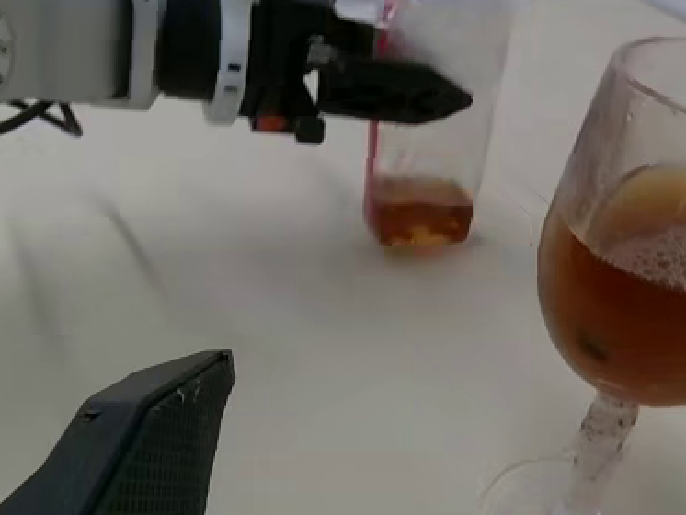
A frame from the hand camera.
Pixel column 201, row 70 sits 31.7 centimeters from the camera.
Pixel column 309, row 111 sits 34.4 centimeters from the camera.
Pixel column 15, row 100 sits 29.4 centimeters from the camera.
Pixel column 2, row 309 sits 35.9 centimeters from the camera.
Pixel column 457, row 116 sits 35.9 centimeters from the camera.
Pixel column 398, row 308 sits 36.9 centimeters from the camera.
